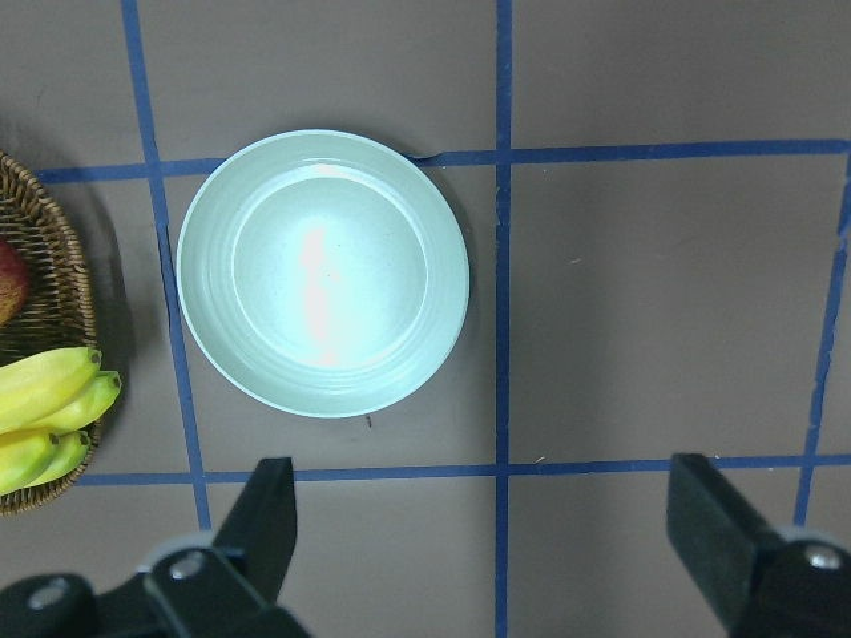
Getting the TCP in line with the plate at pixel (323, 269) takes 9.6cm left and 1.5cm up.
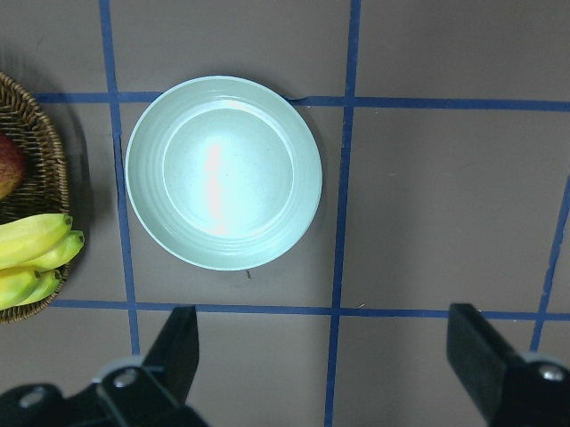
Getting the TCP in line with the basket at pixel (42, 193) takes 28.1cm left and 0.0cm up.
